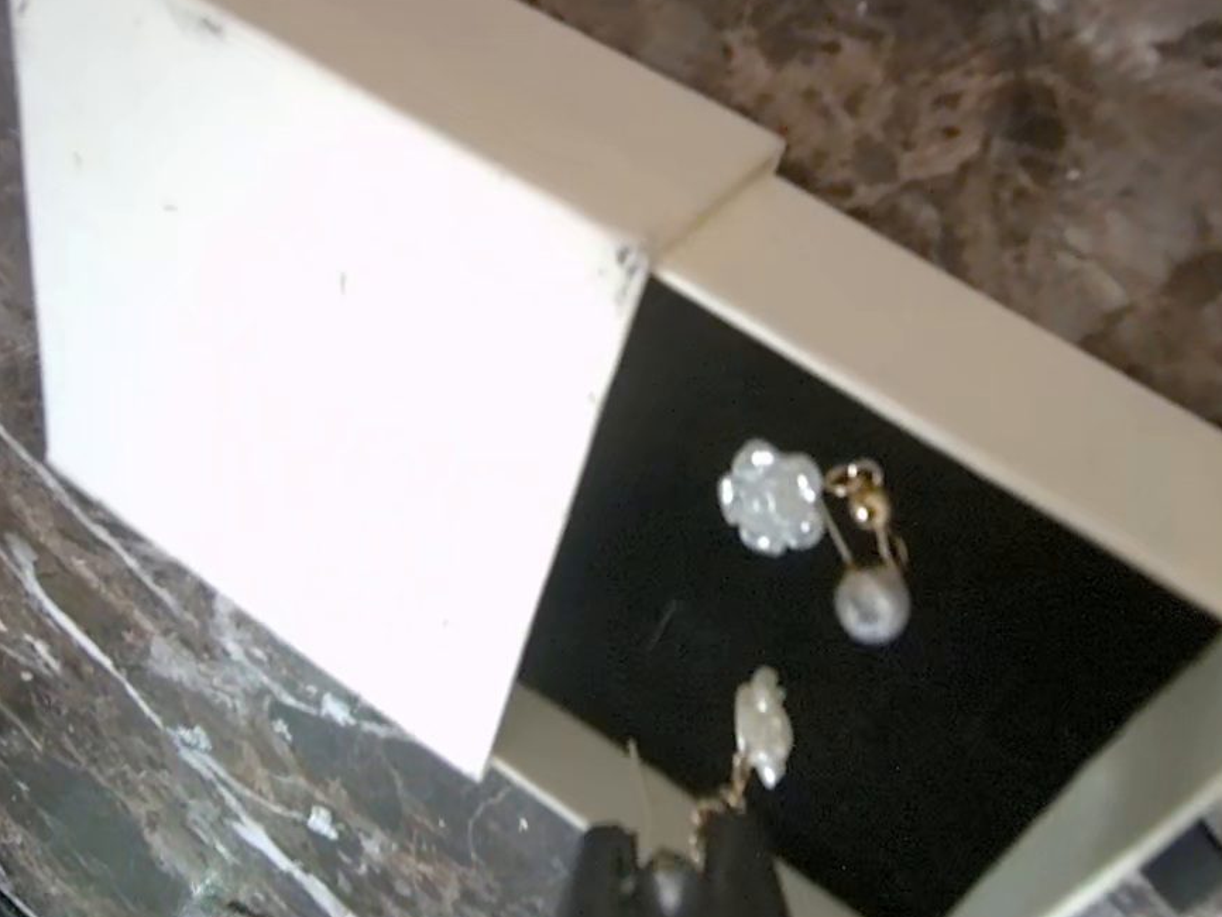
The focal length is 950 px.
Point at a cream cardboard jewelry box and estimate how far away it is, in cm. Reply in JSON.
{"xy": [443, 284], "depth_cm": 9.3}
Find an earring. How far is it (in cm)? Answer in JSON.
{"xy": [867, 596], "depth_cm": 10.1}
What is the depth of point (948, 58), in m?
0.10
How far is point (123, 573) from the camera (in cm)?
21.7
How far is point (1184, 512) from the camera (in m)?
0.09
